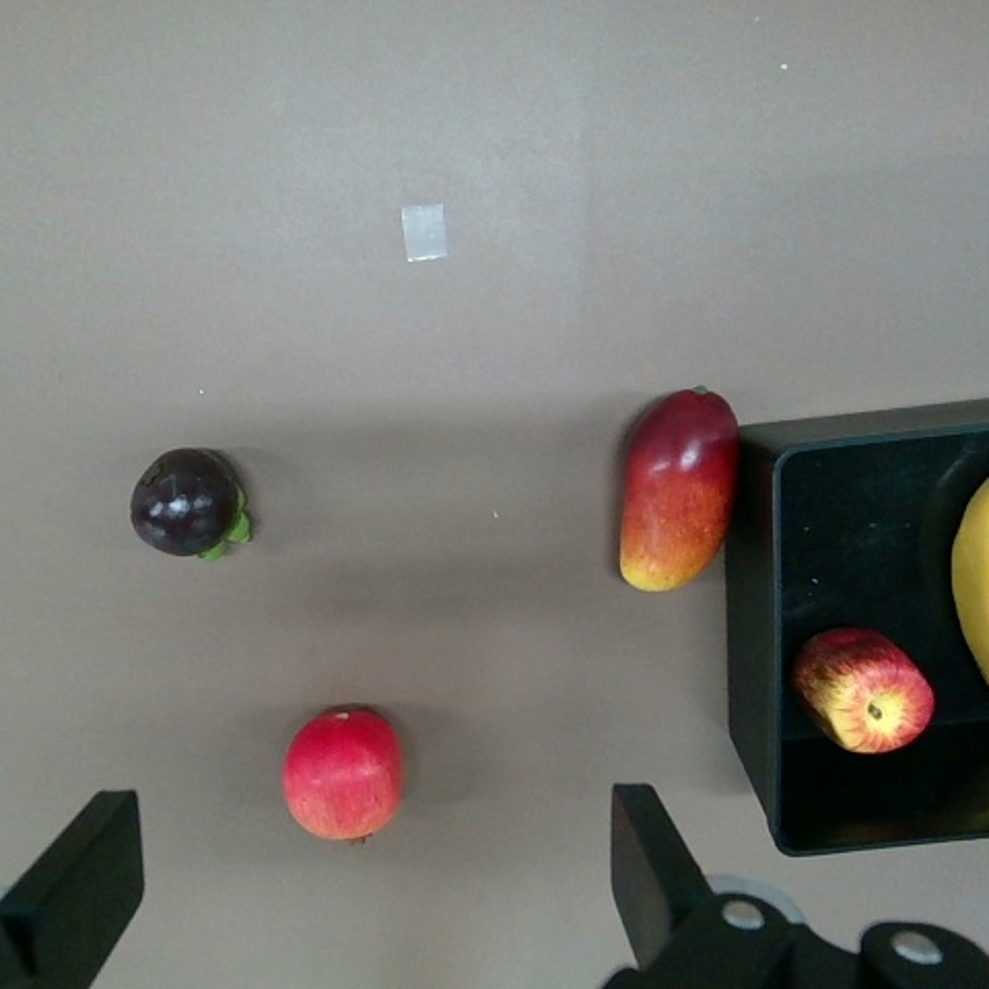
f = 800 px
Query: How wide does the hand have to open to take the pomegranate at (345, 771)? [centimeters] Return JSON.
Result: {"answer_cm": 7.5}
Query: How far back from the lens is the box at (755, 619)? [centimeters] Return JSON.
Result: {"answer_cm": 45.1}
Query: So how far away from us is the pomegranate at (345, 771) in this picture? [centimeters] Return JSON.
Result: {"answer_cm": 47.8}
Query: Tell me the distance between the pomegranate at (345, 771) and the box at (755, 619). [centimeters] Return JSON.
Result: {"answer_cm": 25.5}
